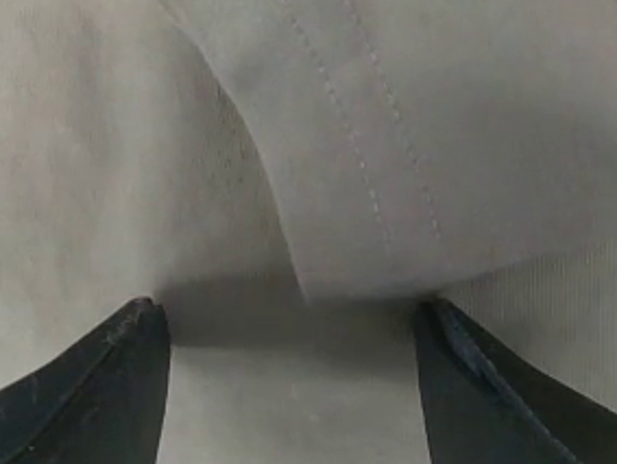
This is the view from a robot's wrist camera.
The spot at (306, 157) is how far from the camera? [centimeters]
13.2 centimeters or so.
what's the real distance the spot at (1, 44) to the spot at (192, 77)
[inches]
Around 1.3 inches, point to point.
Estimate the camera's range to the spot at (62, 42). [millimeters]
Approximately 137 millimeters.
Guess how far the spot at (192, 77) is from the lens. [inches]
That's 5.3 inches.
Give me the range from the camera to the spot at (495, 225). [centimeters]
Estimated at 13.3 centimeters.
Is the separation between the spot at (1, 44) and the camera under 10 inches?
yes
